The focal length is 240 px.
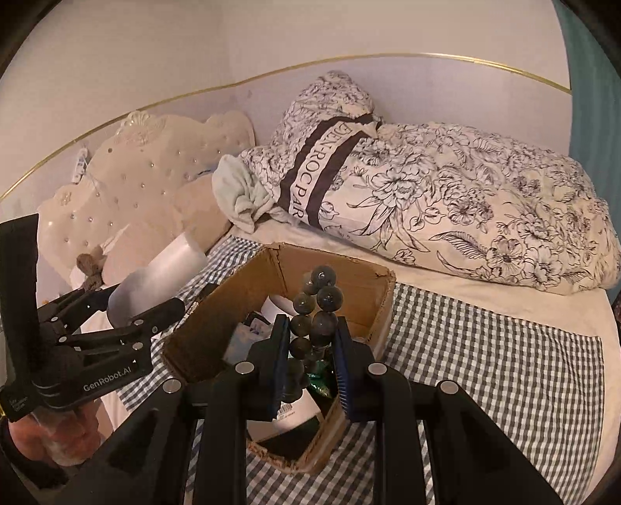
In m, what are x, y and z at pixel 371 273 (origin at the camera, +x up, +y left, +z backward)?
(-0.030, -0.087, -0.336)

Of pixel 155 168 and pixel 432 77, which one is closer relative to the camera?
pixel 432 77

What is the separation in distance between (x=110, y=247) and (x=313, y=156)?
36.87 inches

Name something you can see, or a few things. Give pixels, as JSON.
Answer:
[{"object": "dark bead bracelet", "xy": [318, 306]}]

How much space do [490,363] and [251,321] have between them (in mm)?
427

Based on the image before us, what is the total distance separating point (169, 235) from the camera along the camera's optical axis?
2.044 feet

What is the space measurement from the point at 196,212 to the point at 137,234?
8.39 inches

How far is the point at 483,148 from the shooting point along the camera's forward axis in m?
0.516

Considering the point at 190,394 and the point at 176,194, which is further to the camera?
the point at 176,194

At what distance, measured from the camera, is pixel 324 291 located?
0.135 m

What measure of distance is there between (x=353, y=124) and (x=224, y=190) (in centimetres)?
45.8

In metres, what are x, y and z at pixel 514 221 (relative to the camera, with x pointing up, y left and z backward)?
(0.075, -0.459, -0.393)

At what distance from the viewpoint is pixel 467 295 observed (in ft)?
1.418

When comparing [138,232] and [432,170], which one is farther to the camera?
[138,232]

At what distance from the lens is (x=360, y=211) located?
0.518m

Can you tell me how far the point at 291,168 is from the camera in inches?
23.70

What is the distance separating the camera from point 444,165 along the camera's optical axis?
50.5 centimetres

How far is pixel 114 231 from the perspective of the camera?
3.115ft
